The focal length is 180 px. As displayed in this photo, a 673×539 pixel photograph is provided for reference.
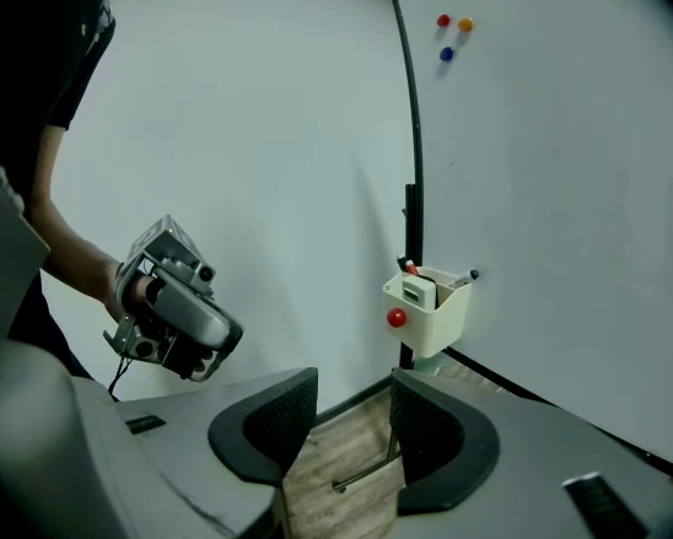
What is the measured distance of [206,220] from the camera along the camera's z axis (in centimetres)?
55.9

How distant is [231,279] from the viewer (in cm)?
62.6

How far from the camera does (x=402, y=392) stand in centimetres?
7.9

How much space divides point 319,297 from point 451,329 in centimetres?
59.7

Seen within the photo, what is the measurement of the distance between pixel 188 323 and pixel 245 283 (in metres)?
0.580

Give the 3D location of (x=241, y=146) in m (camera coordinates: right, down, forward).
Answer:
(-0.337, -0.425, 0.555)

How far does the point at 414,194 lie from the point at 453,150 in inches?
4.34

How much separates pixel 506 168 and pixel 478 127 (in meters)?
0.080

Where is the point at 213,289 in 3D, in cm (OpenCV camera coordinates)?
(-43.9, 6.6, 60.3)

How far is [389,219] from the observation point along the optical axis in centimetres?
87.7

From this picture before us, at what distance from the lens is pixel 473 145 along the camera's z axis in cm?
20.4

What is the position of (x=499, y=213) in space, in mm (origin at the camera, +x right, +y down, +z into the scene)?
(218, -80, 192)

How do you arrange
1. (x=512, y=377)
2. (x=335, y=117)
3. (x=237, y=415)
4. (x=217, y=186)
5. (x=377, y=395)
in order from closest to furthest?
(x=237, y=415), (x=512, y=377), (x=217, y=186), (x=335, y=117), (x=377, y=395)

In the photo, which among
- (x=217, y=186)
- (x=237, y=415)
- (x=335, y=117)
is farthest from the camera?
(x=335, y=117)

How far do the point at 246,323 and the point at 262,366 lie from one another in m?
0.217

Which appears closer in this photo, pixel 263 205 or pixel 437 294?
pixel 437 294

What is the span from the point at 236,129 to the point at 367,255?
735mm

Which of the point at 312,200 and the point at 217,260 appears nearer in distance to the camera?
the point at 217,260

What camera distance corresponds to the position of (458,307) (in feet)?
0.788

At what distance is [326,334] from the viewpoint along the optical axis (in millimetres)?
835

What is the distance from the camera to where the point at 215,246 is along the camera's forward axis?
58.5 centimetres

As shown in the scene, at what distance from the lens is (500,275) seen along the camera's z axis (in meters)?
0.201

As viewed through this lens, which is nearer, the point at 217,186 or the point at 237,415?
the point at 237,415
